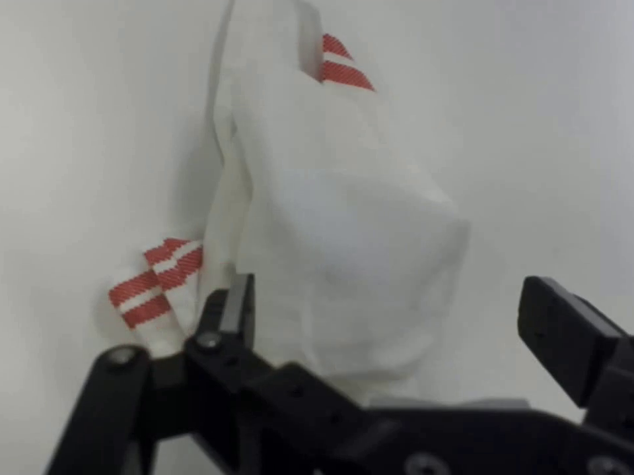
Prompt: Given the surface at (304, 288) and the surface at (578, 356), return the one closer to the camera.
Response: The surface at (578, 356).

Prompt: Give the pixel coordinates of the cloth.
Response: (333, 218)

